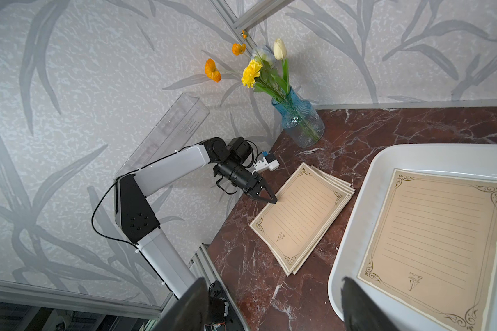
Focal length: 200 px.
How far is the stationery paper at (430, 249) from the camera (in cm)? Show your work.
Physical size ≈ 25.0 cm
Opposite edges: (419, 312), (444, 176)
Size in pixels = sqrt((444 - 419)^2 + (312 - 176)^2) = 138 px
Distance from the camera = focal length * physical size / size in pixels = 200 * 25.0 / 138 = 36.2 cm
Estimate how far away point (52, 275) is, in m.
0.601
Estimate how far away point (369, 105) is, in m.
0.657
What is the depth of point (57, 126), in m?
0.535
